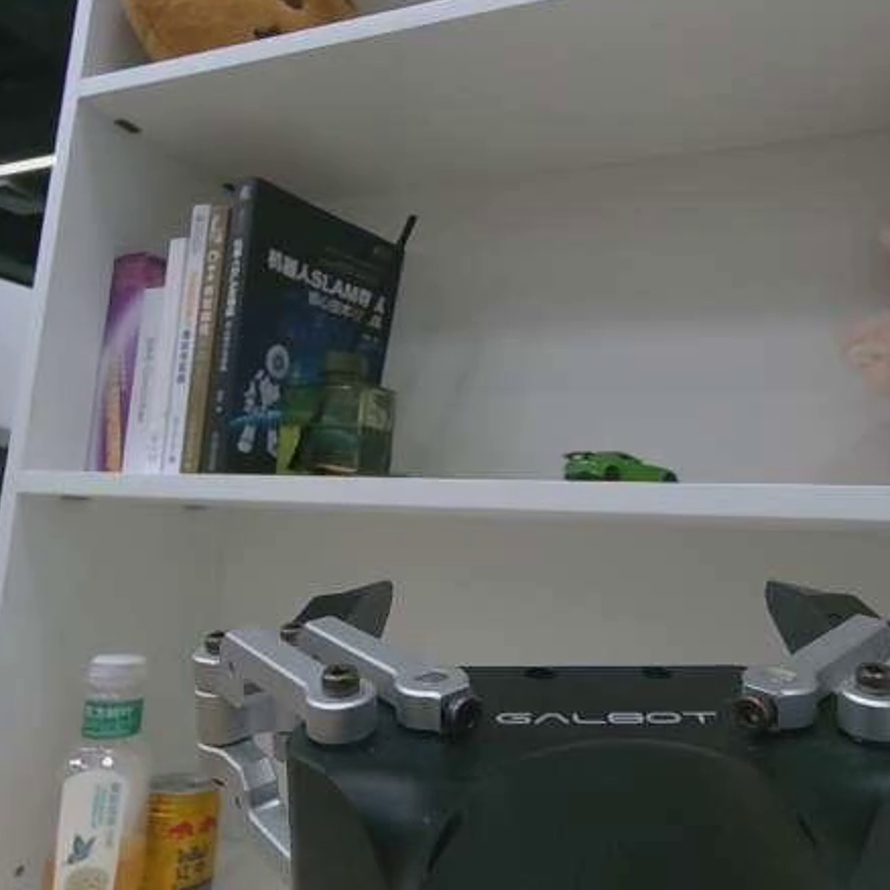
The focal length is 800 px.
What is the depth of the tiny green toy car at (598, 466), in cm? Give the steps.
Real size ≈ 6.1 cm
Opposite edges: (565, 466), (657, 466)
Size in the image = 657 - 565 = 92 px
Distance = focal length · real size / size in the image = 800 · 6.1 / 92 = 53.0 cm
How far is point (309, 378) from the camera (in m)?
0.71
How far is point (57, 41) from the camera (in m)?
3.87
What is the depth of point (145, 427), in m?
0.67
